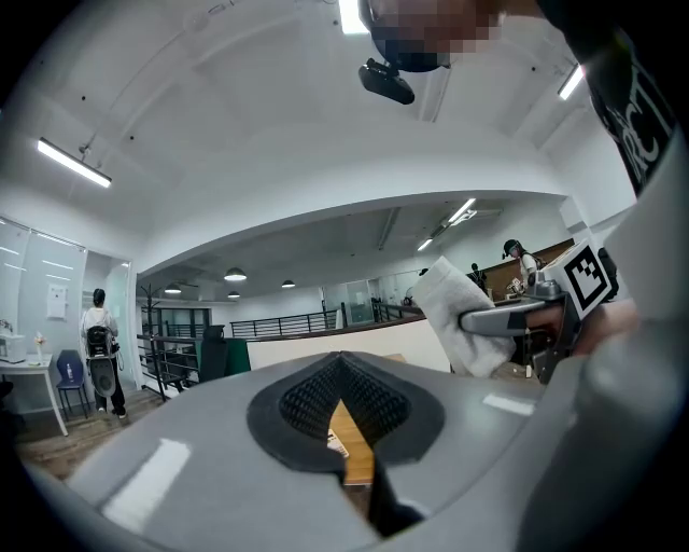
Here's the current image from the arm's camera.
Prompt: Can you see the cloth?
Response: yes

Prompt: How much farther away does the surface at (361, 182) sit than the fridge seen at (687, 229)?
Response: This image doesn't seem to have a fridge in it.

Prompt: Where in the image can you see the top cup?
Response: I can't find the top cup in this picture.

